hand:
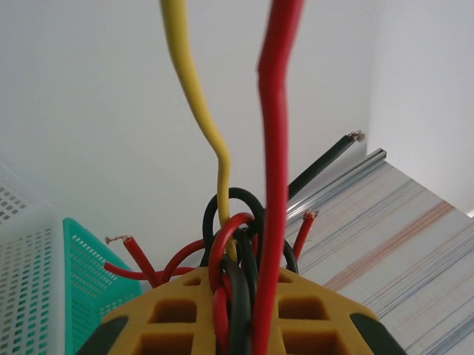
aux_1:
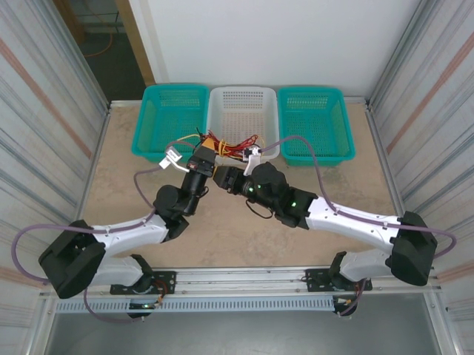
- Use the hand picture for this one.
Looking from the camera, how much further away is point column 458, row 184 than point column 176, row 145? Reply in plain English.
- Close to 806 mm.
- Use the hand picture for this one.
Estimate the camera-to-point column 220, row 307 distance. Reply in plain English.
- It's roughly 65 mm from the lens.
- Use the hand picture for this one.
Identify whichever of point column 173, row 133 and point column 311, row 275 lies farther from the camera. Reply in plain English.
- The more distant is point column 311, row 275.
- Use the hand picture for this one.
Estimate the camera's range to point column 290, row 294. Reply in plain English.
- Its depth is about 72 mm.
